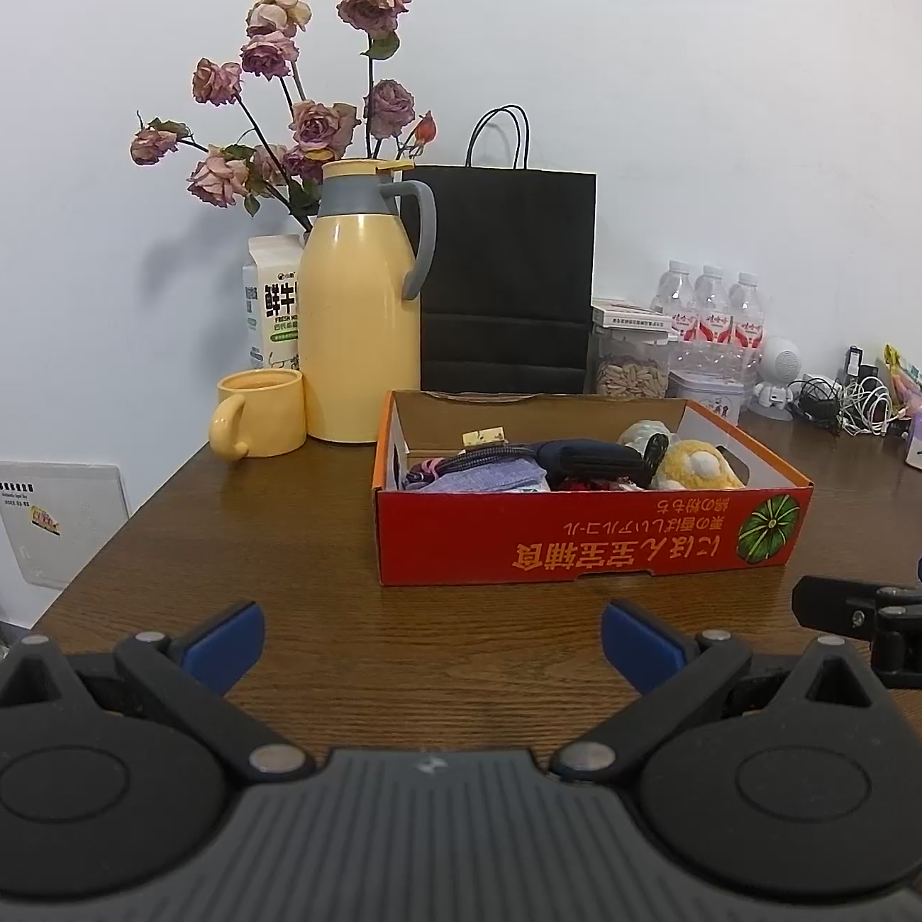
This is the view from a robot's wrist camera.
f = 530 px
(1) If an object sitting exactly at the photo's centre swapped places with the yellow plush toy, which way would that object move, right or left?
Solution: Right
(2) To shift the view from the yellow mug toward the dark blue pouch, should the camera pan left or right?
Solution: Right
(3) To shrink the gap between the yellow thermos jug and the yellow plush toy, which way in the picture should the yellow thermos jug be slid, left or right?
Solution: Right
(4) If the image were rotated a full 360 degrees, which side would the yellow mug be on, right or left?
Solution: Left
